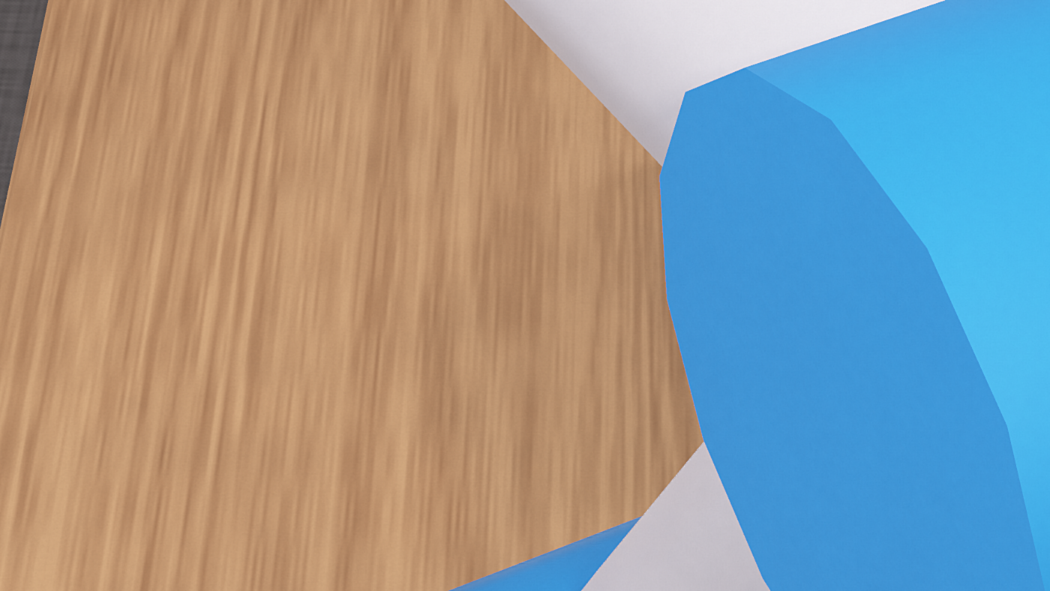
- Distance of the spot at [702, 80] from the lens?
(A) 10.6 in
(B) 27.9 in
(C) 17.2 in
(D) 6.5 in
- A
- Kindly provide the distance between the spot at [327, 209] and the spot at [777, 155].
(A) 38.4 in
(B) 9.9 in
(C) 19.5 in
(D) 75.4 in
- C
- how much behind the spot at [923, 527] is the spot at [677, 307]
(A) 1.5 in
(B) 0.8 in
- A
